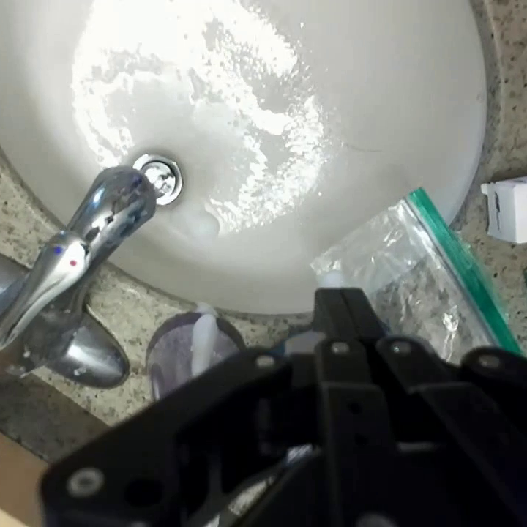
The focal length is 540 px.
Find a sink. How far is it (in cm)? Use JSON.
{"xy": [397, 147], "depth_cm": 40.7}
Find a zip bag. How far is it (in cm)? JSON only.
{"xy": [419, 278], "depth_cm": 42.5}
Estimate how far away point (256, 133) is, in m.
0.40
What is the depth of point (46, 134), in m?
0.40
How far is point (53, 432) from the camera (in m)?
0.38
